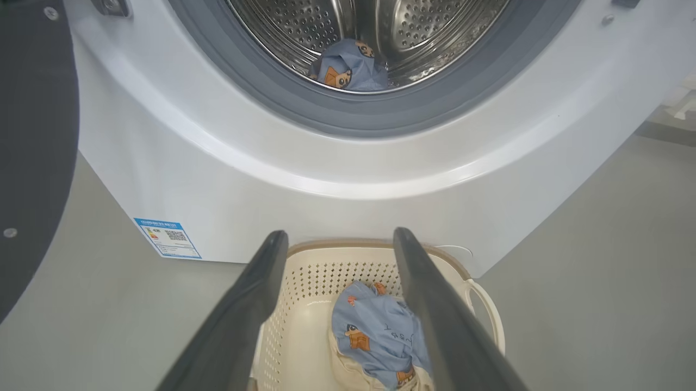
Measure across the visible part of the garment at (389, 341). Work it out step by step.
True size ≈ 14.0 cm
Edges: (337, 299), (420, 367)
Size in the image = √((420 − 337)² + (367 − 299)²) = 107 px
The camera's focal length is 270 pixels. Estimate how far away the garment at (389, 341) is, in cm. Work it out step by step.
Depth = focal length × true size ÷ size in the image = 270 × 14.0 ÷ 107 = 35.3 cm
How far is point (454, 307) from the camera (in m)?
0.068
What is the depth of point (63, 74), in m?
0.169
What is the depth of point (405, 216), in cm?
35.8
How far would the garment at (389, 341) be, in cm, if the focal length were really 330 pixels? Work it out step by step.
Depth = focal length × true size ÷ size in the image = 330 × 14.0 ÷ 107 = 43.2 cm
